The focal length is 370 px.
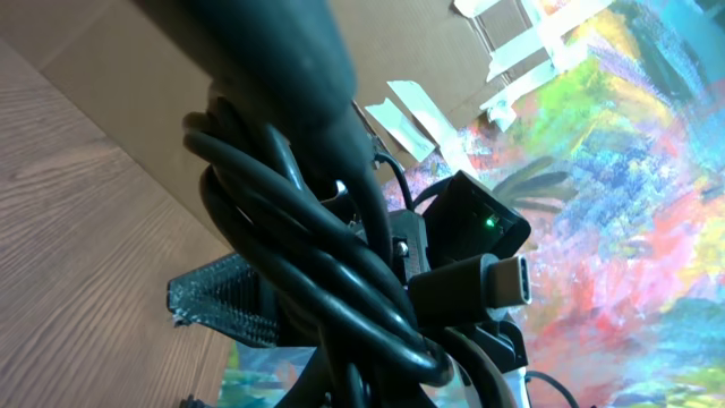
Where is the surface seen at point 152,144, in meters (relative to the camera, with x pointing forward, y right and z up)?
(0.767, -0.443, 0.126)

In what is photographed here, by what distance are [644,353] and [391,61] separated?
4.292ft

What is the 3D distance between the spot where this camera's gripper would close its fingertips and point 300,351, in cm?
105.7

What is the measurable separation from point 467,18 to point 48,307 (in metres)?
0.837

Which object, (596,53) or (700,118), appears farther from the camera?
(700,118)

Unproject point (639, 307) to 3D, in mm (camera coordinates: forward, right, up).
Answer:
(1160, 878, -328)

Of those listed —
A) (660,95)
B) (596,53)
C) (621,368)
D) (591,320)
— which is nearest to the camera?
(596,53)

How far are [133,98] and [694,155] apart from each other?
4.403 ft

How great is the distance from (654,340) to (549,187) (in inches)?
30.26

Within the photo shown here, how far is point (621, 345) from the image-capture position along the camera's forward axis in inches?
48.14

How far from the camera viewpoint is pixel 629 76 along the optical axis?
840 mm

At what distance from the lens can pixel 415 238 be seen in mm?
187

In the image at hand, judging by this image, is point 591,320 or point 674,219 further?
point 591,320

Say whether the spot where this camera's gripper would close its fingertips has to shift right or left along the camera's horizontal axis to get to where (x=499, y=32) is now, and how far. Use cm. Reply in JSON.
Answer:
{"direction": "right", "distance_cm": 28.4}

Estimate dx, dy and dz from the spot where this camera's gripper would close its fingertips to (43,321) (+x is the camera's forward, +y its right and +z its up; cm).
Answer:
(33.5, -37.7, -10.4)

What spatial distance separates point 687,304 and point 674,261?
0.199m

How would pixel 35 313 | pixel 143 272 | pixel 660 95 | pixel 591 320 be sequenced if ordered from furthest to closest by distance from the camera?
pixel 591 320, pixel 660 95, pixel 143 272, pixel 35 313

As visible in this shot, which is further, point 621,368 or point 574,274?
point 621,368

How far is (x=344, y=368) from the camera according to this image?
0.236ft

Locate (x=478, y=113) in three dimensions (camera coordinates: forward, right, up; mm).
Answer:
(832, 260, 205)

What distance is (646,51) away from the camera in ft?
2.690

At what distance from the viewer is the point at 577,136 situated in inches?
35.00

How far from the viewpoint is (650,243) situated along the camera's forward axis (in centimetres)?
105.5

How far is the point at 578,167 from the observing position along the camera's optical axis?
926 mm

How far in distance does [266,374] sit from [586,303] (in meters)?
0.992

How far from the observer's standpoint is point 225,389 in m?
1.089

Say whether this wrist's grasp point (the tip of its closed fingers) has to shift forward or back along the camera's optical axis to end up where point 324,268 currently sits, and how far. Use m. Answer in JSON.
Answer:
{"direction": "back", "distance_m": 0.021}
